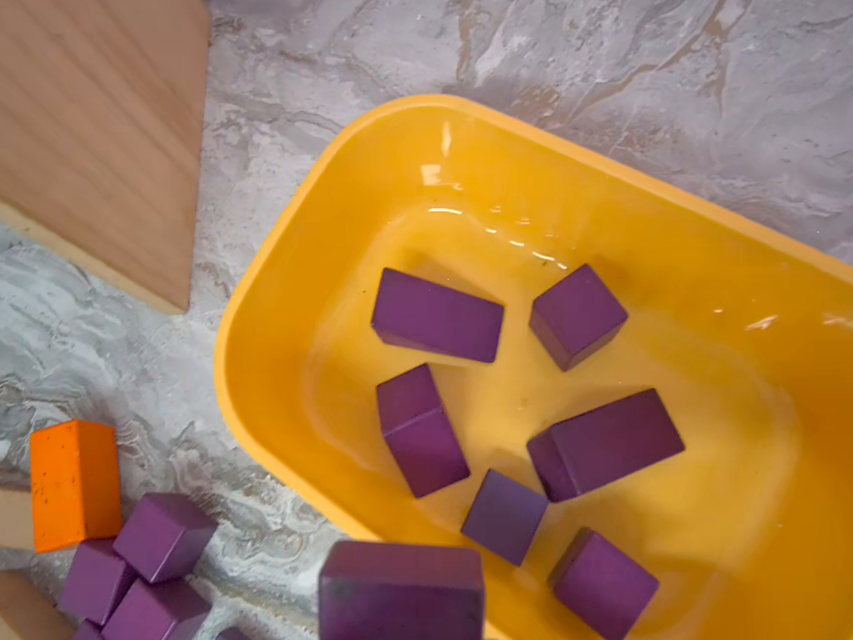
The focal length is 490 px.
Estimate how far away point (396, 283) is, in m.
0.240
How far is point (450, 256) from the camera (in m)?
0.261
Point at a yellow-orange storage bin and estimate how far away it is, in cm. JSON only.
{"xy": [780, 527], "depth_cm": 20.2}
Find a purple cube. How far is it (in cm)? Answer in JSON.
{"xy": [399, 594], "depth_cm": 8.3}
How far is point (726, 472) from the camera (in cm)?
21.7
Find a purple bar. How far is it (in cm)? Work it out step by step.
Position in the image: (623, 436)
Opposite edges: (538, 473), (668, 416)
Size in pixels = √((668 - 538)² + (473 - 416)²) = 142 px
Actual size ≈ 6.4 cm
Depth = focal length × actual size / size in pixels = 490 × 6.4 / 142 = 22.1 cm
